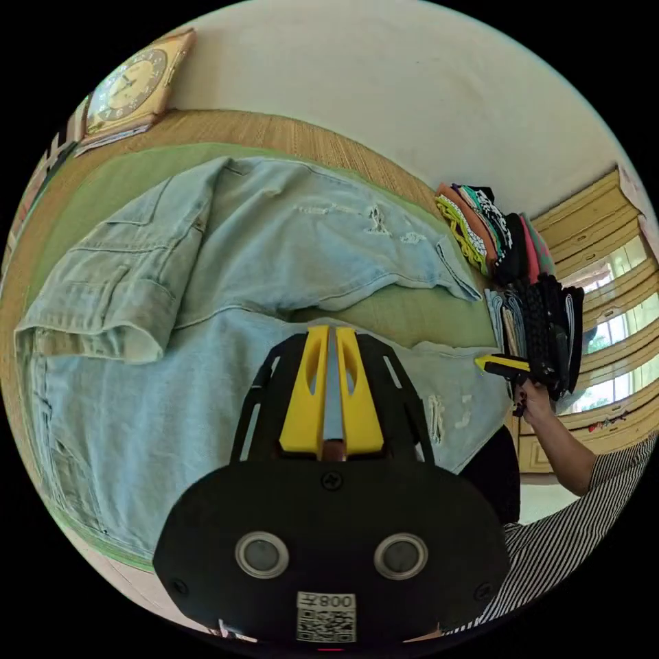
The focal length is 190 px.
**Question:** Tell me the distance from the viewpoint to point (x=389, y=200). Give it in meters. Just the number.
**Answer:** 0.378

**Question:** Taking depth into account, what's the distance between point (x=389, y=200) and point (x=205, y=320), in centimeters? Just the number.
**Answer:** 45.2

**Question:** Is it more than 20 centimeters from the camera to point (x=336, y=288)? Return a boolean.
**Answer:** true

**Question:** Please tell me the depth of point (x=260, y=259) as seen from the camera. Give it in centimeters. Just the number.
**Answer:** 19.9

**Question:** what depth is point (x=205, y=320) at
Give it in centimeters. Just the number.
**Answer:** 16.0

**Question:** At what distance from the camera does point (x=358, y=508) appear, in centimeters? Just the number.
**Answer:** 4.0

